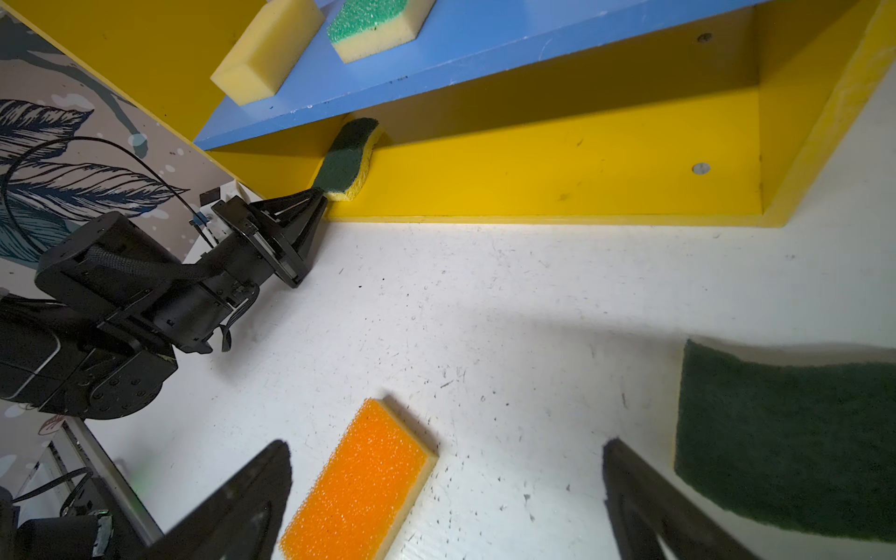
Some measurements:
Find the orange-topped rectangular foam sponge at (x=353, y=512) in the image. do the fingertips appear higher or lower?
higher

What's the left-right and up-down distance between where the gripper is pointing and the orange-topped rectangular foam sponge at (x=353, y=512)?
0.062 m left, 0.144 m down

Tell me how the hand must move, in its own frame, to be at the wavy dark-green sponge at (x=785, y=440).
0.150 m right, 0.035 m down, 0.029 m forward

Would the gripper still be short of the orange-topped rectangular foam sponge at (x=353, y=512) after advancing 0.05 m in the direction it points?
yes

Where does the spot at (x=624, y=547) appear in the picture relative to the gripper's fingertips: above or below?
below

